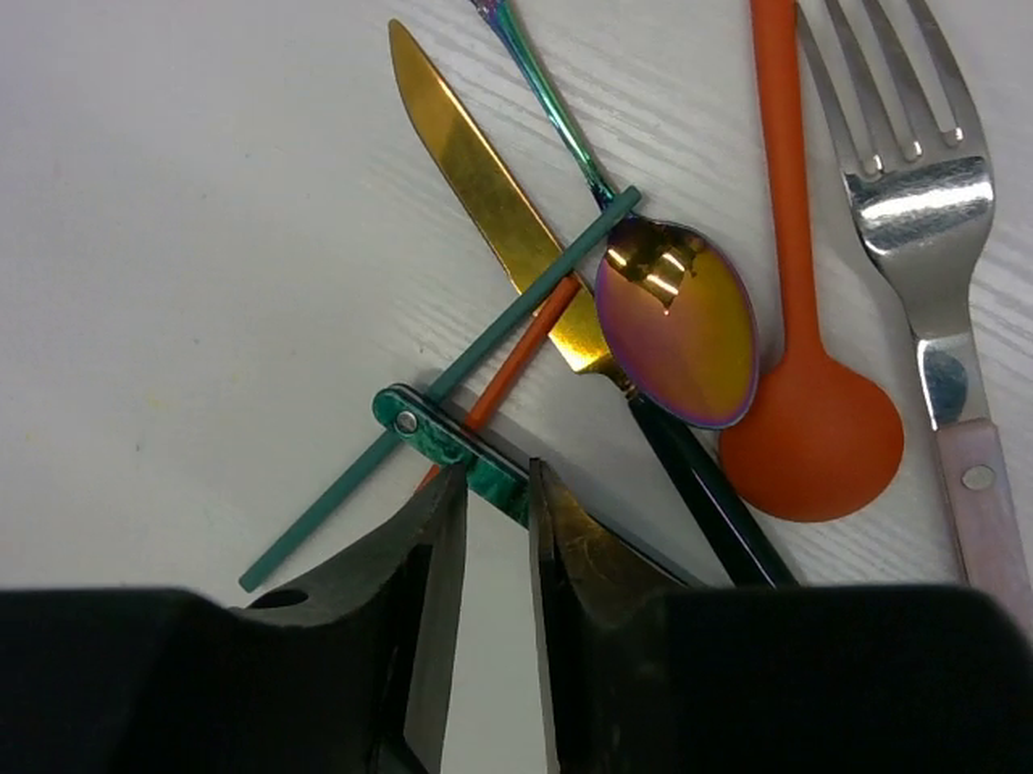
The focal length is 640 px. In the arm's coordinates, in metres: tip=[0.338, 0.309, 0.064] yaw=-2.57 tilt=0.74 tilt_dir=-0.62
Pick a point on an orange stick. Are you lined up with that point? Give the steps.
Orange stick: at (557, 302)
Where the gripper would land, going straight down: (538, 438)
Gap right in the image ≈ 0.007 m
Gap up in the image ≈ 0.039 m
Image right, in the arm's axes = (cos(yaw), sin(yaw)) = (cos(-2.57), sin(-2.57)) = (-0.841, -0.541)
Image up, in the arm's axes = (-sin(yaw), cos(yaw)) = (0.541, -0.841)
Move = gap right × image right + gap up × image up = 0.007 × (-0.841, -0.541) + 0.039 × (0.541, -0.841) = (0.015, -0.037) m
New position = tip + move = (0.338, 0.309) + (0.015, -0.037) = (0.353, 0.272) m
Distance to move = √(0.015² + (-0.037)²) = 0.040 m
Lined up (within 0.02 m)? 0.040 ≥ 0.02, so no
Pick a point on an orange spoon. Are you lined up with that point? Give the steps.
Orange spoon: at (815, 450)
Where the gripper would land, going straight down: (538, 438)
Gap right in the image ≈ 0.070 m
Gap up in the image ≈ 0.006 m
Image right, in the arm's axes = (cos(yaw), sin(yaw)) = (cos(-2.57), sin(-2.57)) = (-0.841, -0.541)
Image up, in the arm's axes = (-sin(yaw), cos(yaw)) = (0.541, -0.841)
Move = gap right × image right + gap up × image up = 0.070 × (-0.841, -0.541) + 0.006 × (0.541, -0.841) = (-0.056, -0.043) m
New position = tip + move = (0.338, 0.309) + (-0.056, -0.043) = (0.282, 0.266) m
Distance to move = √((-0.056)² + (-0.043)²) = 0.071 m
Lined up (within 0.02 m)? 0.071 ≥ 0.02, so no
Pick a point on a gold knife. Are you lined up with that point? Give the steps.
Gold knife: at (486, 186)
Where the gripper would land, going straight down: (538, 438)
Gap right in the image ≈ -0.012 m
Gap up in the image ≈ 0.068 m
Image right, in the arm's axes = (cos(yaw), sin(yaw)) = (cos(-2.57), sin(-2.57)) = (-0.841, -0.541)
Image up, in the arm's axes = (-sin(yaw), cos(yaw)) = (0.541, -0.841)
Move = gap right × image right + gap up × image up = -0.012 × (-0.841, -0.541) + 0.068 × (0.541, -0.841) = (0.047, -0.051) m
New position = tip + move = (0.338, 0.309) + (0.047, -0.051) = (0.385, 0.258) m
Distance to move = √(0.047² + (-0.051)²) = 0.069 m
Lined up (within 0.02 m)? 0.069 ≥ 0.02, so no
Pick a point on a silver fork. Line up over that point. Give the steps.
Silver fork: at (920, 186)
Where the gripper would land, going straight down: (538, 438)
Gap right in the image ≈ 0.086 m
Gap up in the image ≈ 0.064 m
Image right, in the arm's axes = (cos(yaw), sin(yaw)) = (cos(-2.57), sin(-2.57)) = (-0.841, -0.541)
Image up, in the arm's axes = (-sin(yaw), cos(yaw)) = (0.541, -0.841)
Move = gap right × image right + gap up × image up = 0.086 × (-0.841, -0.541) + 0.064 × (0.541, -0.841) = (-0.038, -0.100) m
New position = tip + move = (0.338, 0.309) + (-0.038, -0.100) = (0.300, 0.209) m
Distance to move = √((-0.038)² + (-0.100)²) = 0.107 m
Lined up before the move (within 0.02 m)? 0.107 ≥ 0.02, so no
